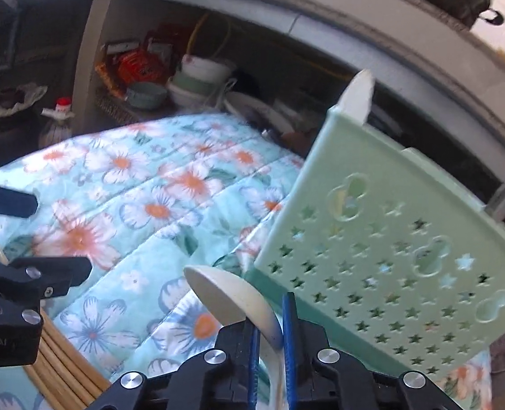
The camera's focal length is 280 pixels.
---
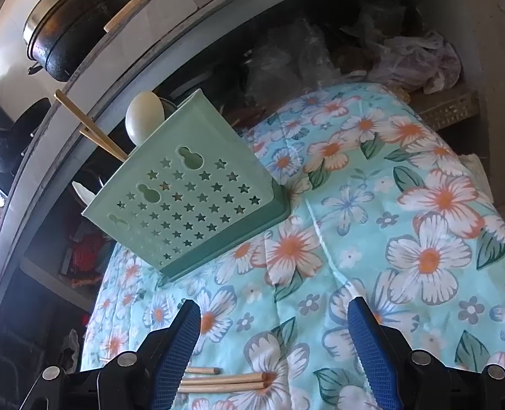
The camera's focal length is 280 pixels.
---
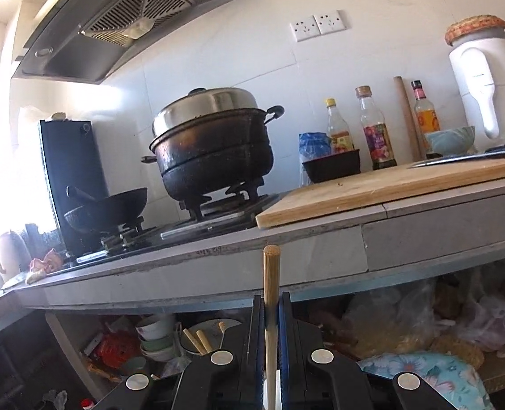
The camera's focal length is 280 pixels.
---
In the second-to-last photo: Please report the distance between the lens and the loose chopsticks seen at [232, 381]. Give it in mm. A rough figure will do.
171 mm.
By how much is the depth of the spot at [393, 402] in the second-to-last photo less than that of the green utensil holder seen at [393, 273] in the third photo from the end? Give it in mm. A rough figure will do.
87 mm.
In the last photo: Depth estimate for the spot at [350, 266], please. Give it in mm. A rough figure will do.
293 mm.
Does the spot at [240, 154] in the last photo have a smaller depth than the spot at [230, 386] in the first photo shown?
No.
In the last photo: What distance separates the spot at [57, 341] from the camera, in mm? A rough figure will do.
739 mm.
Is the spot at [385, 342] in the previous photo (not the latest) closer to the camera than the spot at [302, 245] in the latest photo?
Yes.
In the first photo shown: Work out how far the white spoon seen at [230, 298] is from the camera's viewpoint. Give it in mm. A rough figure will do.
102 mm.
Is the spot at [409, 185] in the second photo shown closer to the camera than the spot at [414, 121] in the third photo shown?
Yes.
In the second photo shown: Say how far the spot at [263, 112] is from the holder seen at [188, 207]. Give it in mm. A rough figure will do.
353 mm.
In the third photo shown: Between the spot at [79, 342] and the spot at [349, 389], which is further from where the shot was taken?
The spot at [79, 342].
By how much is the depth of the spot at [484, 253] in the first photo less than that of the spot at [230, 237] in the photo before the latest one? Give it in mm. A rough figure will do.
171 mm.
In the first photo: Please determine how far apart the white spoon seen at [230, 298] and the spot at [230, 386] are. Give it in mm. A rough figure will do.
40 mm.
